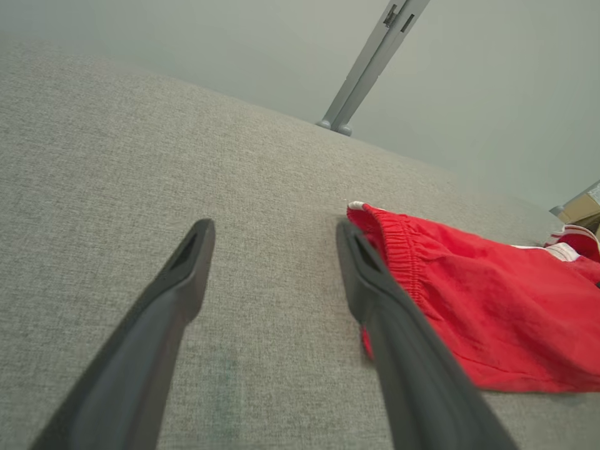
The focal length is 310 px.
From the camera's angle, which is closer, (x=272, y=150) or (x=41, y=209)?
(x=41, y=209)

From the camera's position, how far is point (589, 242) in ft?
1.284

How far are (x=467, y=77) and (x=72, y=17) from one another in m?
0.776

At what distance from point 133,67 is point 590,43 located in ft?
3.059

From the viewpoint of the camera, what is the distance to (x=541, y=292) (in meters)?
0.289

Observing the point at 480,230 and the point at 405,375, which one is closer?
the point at 405,375

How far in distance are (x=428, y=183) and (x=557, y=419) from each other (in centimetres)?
26.0

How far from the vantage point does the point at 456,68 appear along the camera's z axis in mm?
683

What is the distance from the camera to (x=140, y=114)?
0.794 ft

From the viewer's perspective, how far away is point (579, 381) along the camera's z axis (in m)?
0.254

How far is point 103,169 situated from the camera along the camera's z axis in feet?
0.620

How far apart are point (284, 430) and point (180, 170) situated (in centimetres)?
17.6

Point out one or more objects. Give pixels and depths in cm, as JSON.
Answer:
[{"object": "pale wall", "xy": [490, 94], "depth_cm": 74.9}, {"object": "slanted metal post", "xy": [367, 69], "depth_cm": 64.8}]

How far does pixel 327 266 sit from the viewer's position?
0.227 metres

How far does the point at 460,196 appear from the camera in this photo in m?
0.427

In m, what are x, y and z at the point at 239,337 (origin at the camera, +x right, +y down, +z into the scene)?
(-0.032, 0.061, 0.165)

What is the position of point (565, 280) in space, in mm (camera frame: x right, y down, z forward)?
(260, 54, 322)
